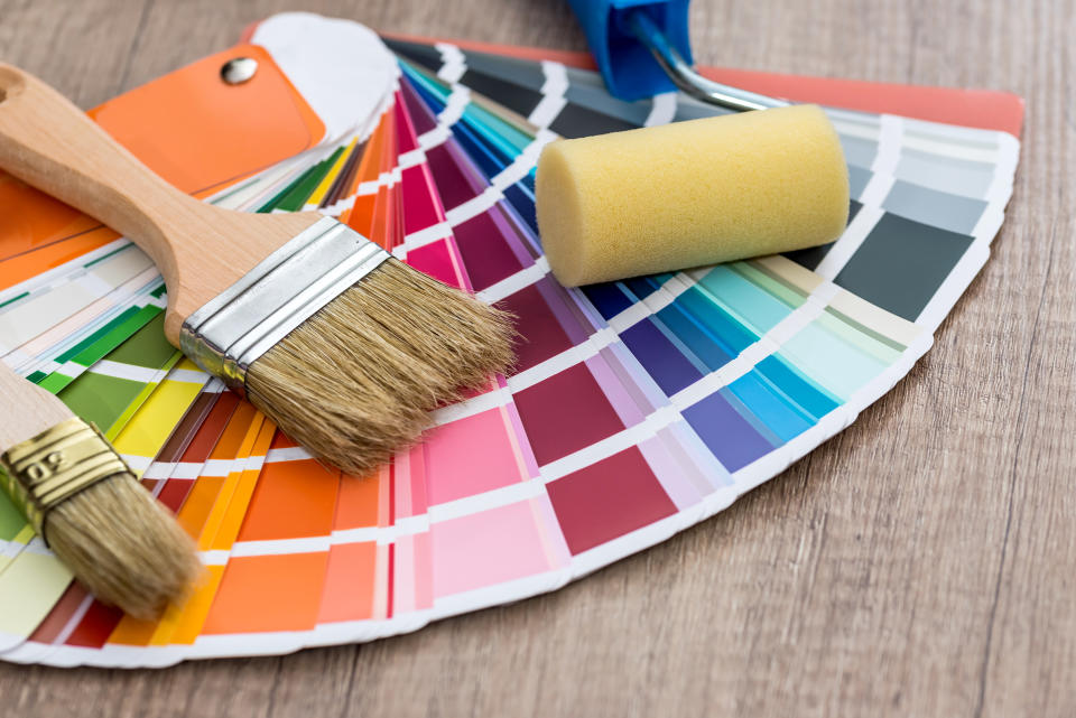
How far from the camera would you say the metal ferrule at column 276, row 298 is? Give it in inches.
~13.7 inches
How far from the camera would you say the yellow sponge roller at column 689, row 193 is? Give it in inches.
~13.9 inches
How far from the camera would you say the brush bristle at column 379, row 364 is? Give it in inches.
~13.4 inches
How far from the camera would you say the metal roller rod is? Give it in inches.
~15.9 inches
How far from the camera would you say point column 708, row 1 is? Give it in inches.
~17.6 inches
